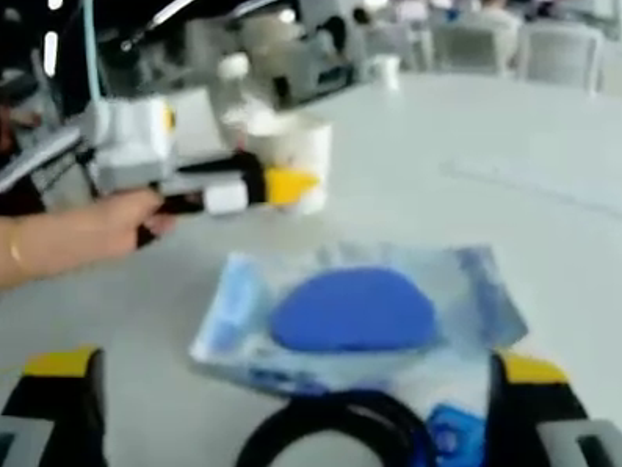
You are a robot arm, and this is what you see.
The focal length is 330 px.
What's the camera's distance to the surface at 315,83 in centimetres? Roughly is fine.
292 cm
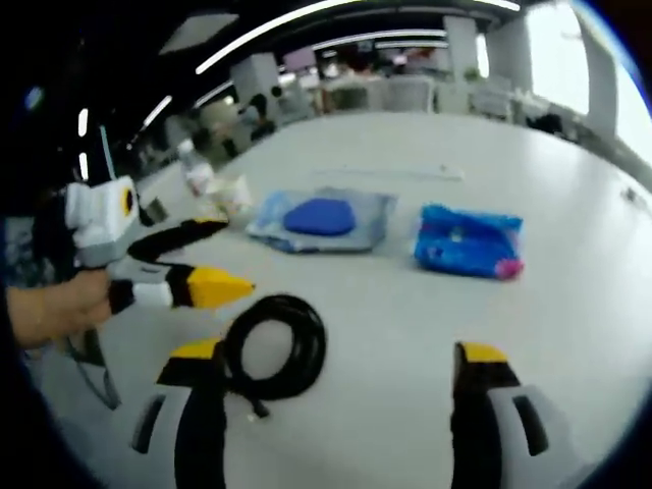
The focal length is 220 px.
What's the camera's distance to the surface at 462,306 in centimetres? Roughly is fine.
18 cm
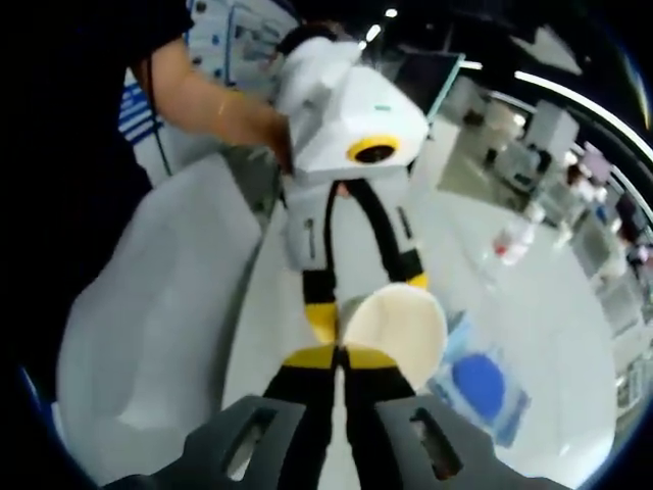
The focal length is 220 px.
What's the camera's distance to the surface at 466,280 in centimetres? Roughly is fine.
34 cm
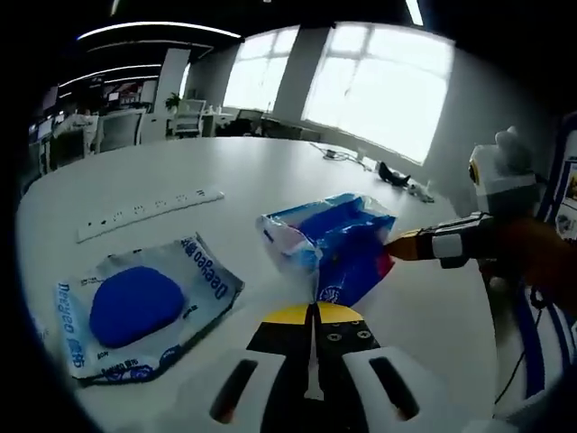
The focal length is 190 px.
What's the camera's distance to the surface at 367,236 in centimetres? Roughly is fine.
18 cm
